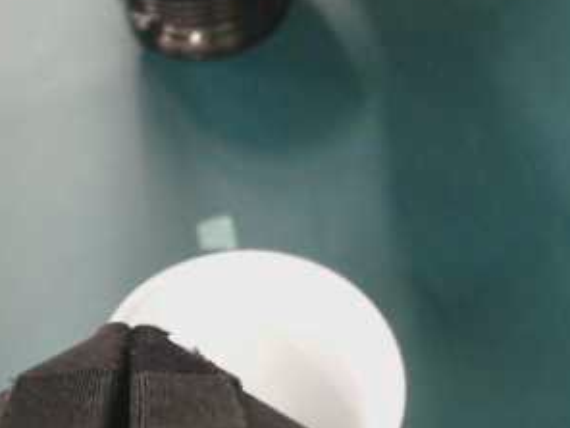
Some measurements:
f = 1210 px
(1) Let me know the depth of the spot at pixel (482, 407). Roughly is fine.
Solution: about 14 in
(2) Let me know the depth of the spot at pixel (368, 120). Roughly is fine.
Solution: about 17 in
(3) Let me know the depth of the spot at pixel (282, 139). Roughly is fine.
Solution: about 17 in
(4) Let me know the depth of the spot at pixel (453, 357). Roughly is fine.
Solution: about 15 in
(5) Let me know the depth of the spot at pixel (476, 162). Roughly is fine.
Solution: about 17 in
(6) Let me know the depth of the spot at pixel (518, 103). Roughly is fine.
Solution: about 17 in
